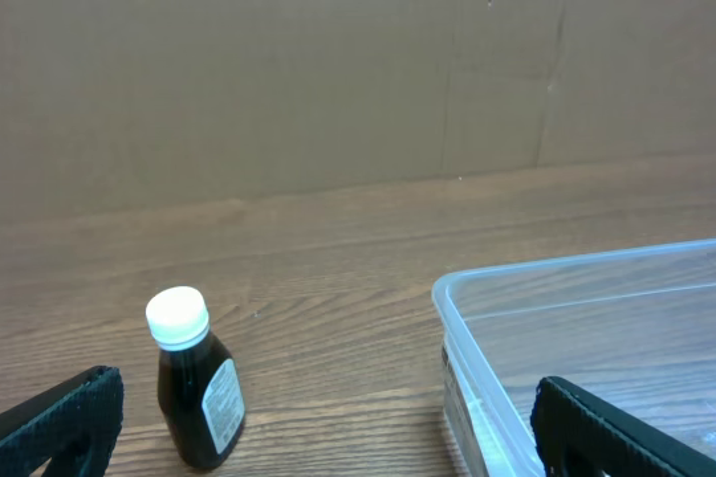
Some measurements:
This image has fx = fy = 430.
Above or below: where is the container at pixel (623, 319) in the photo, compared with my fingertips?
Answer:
above
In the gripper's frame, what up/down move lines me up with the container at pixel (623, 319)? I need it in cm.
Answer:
down: 9.3 cm
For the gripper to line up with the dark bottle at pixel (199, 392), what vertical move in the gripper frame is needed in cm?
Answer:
down: 10.4 cm
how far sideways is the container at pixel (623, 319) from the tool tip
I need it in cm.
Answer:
right: 18.9 cm
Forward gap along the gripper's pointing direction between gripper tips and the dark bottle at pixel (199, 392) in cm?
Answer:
10.1 cm
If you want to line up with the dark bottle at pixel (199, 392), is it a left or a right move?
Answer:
left
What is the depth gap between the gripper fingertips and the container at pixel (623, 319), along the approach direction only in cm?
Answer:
15.0 cm
